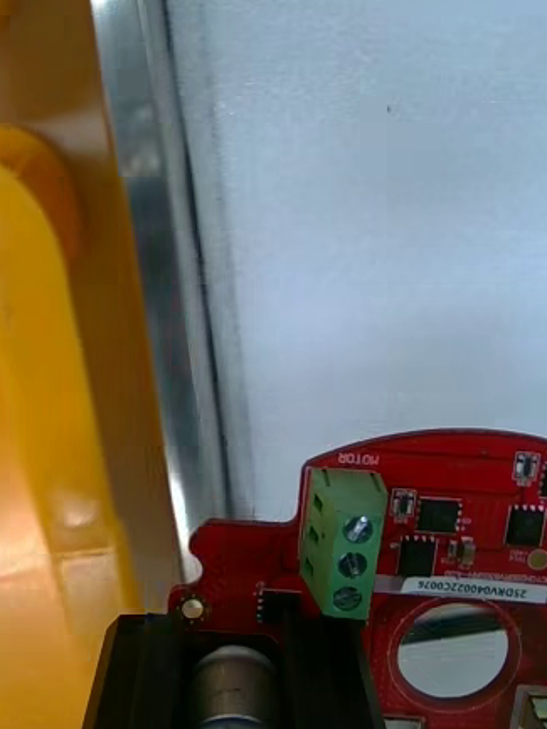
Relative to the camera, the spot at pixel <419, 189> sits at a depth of 18.3 cm.
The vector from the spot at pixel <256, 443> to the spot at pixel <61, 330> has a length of 10.1 cm.
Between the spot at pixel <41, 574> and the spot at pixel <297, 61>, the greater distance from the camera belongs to the spot at pixel <41, 574>.
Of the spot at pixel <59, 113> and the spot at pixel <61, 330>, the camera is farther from the spot at pixel <59, 113>.
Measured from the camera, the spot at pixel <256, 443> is 21.0 cm away.
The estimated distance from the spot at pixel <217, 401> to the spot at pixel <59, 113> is 9.3 cm.
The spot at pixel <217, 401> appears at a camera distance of 20.1 cm.
